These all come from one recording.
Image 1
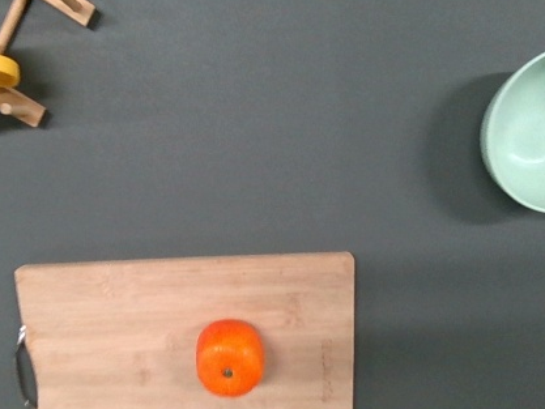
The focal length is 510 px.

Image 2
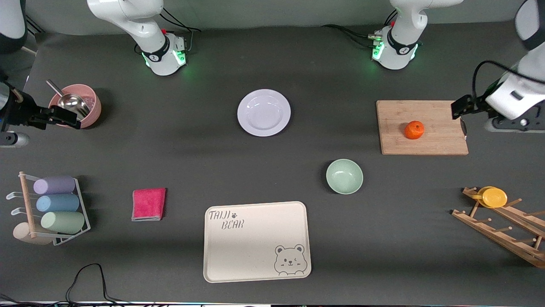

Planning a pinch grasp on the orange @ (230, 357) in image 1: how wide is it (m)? 0.061
